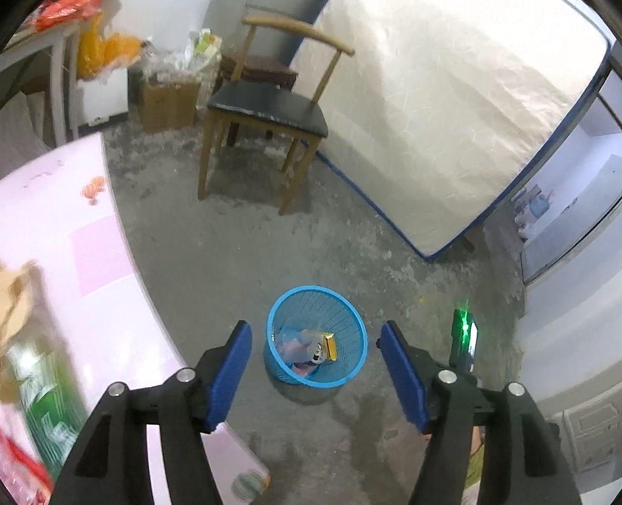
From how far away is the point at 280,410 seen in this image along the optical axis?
610 millimetres

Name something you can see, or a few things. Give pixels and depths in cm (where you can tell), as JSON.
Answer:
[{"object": "red wrapper", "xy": [8, 453]}, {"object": "pink table", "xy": [45, 234]}, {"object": "blue mesh waste basket", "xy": [354, 317]}, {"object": "yellow box", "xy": [329, 346], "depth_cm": 64.4}, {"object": "green packet", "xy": [45, 395]}, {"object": "wooden chair", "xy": [268, 108], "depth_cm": 72.7}]

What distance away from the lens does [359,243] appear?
1.132 metres

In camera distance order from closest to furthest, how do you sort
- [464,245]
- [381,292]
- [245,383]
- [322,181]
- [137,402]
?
[137,402] < [245,383] < [381,292] < [322,181] < [464,245]

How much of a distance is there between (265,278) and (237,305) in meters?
0.143

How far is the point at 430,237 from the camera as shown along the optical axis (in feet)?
3.916

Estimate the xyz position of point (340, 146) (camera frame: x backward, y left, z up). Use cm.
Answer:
(-133.8, -16.6, 59.9)

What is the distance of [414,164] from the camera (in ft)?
3.621

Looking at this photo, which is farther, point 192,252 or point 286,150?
point 286,150

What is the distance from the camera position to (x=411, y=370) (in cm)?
7.7

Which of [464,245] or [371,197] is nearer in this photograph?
[371,197]

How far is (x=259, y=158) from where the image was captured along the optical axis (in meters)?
1.222

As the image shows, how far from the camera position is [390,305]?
3.238ft

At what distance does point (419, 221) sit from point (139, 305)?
125.0cm

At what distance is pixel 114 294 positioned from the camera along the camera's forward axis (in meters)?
0.202

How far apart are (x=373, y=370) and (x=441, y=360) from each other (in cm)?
37.0

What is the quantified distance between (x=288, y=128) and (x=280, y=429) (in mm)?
891

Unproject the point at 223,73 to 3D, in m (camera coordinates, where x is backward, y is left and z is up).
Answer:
(-1.012, 0.454, 0.932)
